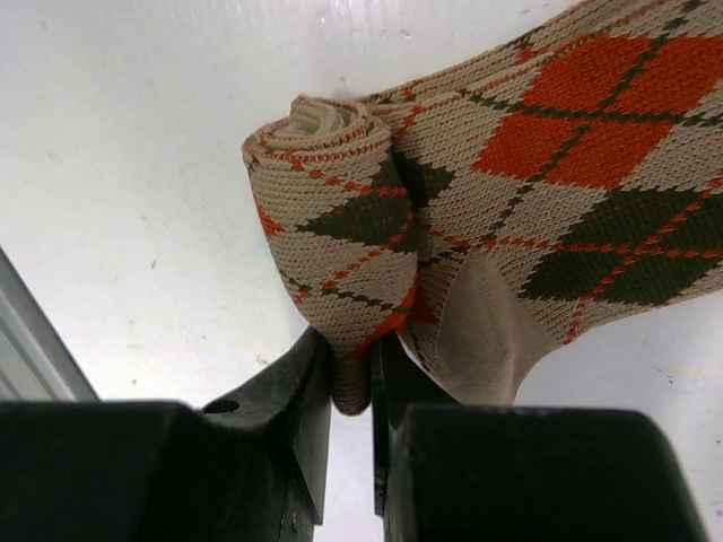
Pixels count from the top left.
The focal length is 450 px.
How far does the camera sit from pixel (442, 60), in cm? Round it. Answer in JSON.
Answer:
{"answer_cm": 11}
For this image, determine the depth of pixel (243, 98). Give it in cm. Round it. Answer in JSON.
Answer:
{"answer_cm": 13}
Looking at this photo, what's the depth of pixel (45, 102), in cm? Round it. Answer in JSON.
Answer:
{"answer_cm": 15}
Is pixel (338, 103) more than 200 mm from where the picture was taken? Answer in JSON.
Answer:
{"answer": false}
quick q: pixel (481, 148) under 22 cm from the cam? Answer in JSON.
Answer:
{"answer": true}
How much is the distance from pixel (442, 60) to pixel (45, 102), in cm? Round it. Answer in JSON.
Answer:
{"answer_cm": 13}
